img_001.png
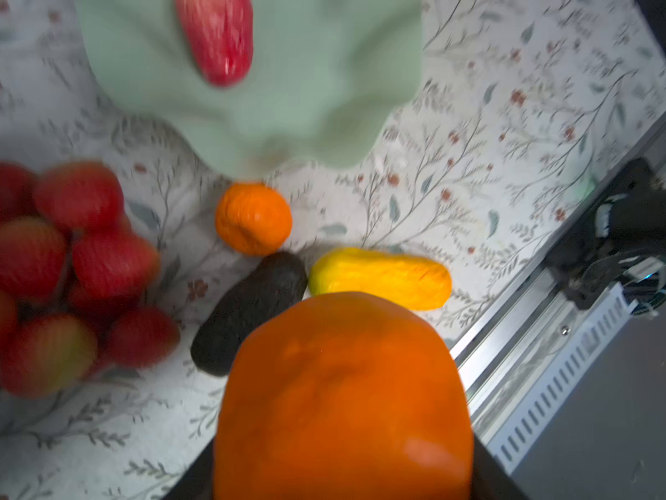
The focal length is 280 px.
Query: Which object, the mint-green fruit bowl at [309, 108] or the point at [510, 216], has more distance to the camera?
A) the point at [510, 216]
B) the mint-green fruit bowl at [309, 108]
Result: A)
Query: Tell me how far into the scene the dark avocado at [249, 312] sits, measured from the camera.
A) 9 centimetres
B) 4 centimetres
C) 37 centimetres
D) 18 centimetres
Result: D)
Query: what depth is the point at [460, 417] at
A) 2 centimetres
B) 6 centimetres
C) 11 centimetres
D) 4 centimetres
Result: B)
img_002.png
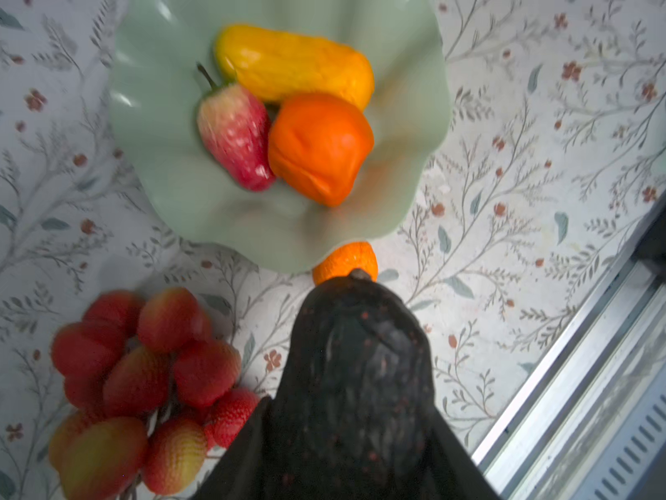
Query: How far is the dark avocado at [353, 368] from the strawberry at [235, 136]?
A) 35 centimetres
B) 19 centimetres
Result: B)
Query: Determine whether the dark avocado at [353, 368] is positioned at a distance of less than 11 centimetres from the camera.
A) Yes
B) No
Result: A)
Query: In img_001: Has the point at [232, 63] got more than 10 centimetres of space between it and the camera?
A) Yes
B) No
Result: A)
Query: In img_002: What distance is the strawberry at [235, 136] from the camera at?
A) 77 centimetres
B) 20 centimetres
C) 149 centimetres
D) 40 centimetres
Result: B)
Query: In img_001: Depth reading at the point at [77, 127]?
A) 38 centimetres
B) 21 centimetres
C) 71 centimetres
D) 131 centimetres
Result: B)
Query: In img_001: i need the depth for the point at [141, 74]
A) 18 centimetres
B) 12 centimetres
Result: A)
